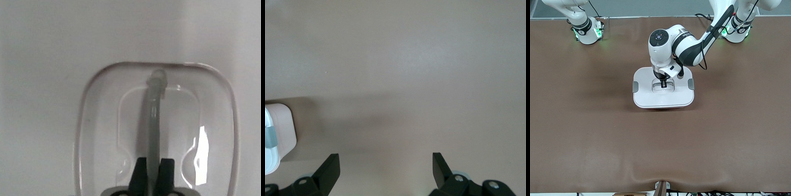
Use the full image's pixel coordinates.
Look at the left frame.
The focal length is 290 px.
how far between pixel (156, 48) and the thin grey bar @ (154, 117)
3.8 cm

Tell me the distance from the camera to pixel (79, 50).
16.8 cm

Quick sanity check: pixel (132, 164) more than 40 cm out from the camera?
No

Work out how far the thin grey bar @ (154, 117) is from the camera's viewpoint.
15.8 cm

Say the depth of pixel (81, 30).
16.6 cm

Guess how far pixel (142, 112) is from the lens.
17.1 cm

